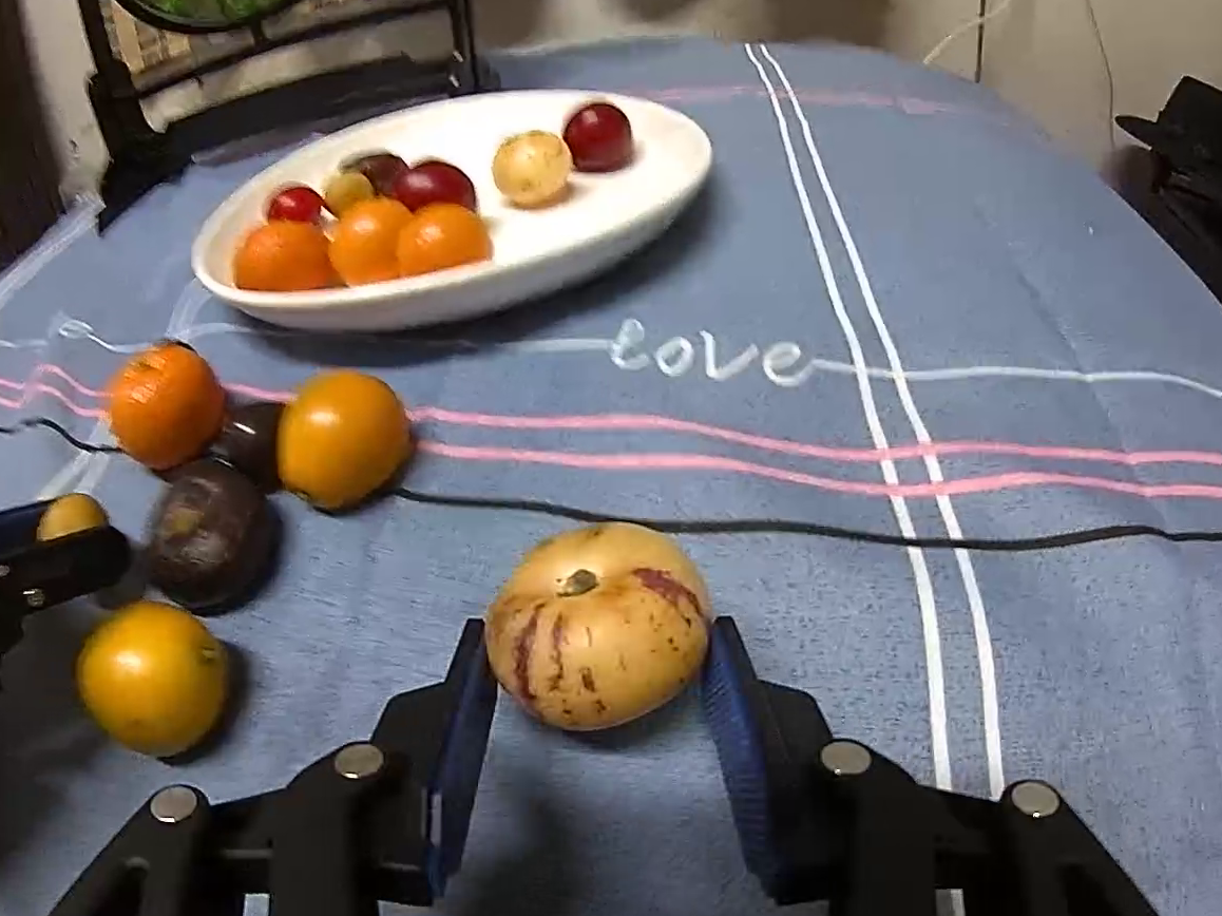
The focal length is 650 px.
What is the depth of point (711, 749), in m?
0.127
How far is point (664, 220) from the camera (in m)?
0.236
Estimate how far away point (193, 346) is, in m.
0.251
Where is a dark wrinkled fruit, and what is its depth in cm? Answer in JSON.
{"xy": [211, 542], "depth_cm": 15.3}
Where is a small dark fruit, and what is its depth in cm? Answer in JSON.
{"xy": [598, 133], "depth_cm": 30.3}
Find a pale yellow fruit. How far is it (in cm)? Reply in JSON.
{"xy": [598, 624], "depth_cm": 10.5}
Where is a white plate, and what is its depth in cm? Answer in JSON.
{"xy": [469, 290], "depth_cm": 20.5}
